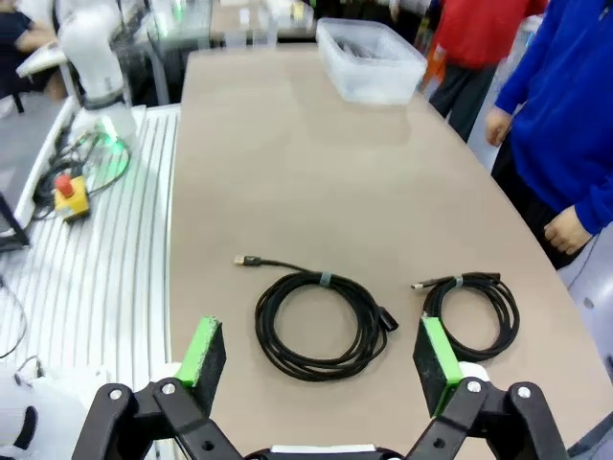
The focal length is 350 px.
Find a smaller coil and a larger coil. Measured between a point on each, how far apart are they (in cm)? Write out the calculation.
Smaller coil: pixel (475, 304), depth ≈ 43.9 cm
Larger coil: pixel (320, 324), depth ≈ 40.9 cm
Gap in the image plane ≈ 21.8 cm
Depth gap = 43.9 - 40.9 = 3.0 cm
Total distance = sqrt(gap in the image plane^2 + depth gap^2) = sqrt(21.8^2 + 3.0^2) = 22.0 cm
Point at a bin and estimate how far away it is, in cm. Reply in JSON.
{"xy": [369, 67], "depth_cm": 66.8}
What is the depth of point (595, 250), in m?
1.715
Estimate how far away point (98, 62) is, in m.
0.666
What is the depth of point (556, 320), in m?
0.422
